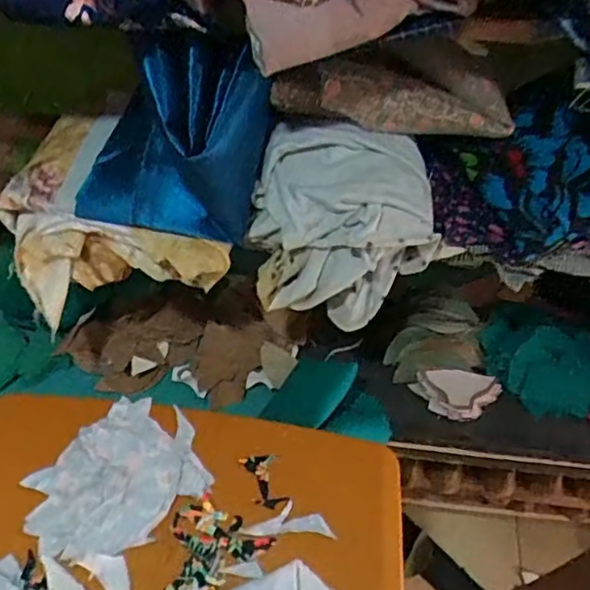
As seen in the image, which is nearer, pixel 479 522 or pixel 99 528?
pixel 99 528

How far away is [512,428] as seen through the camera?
0.781m

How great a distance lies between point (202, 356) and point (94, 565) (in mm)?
336

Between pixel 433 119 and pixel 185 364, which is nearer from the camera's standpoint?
pixel 433 119

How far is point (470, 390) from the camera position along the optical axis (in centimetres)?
78.4

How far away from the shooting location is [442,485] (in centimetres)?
95.4

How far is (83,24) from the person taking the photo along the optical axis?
20.37 inches

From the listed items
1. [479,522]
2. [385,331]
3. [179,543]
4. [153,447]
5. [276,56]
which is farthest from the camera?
[479,522]

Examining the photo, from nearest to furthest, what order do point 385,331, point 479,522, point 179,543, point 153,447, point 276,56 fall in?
point 276,56
point 179,543
point 153,447
point 385,331
point 479,522

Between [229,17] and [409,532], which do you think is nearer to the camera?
[229,17]

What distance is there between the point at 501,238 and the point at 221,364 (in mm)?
406

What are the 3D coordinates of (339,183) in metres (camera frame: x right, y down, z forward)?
(0.043, -0.109, 0.600)

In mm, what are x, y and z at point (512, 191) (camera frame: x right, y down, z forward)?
(218, -104, 614)

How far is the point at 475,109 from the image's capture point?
0.625 metres

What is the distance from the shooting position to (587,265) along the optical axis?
0.627 m

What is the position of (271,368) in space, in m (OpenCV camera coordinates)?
(-0.032, 0.099, 0.828)

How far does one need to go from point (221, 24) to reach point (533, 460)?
0.628 m

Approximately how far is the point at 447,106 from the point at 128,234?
35.4 cm

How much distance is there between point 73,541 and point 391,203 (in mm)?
444

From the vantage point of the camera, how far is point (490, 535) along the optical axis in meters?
1.243

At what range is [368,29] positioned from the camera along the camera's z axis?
511mm

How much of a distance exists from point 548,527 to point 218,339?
82.2 cm

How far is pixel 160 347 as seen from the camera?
0.858m
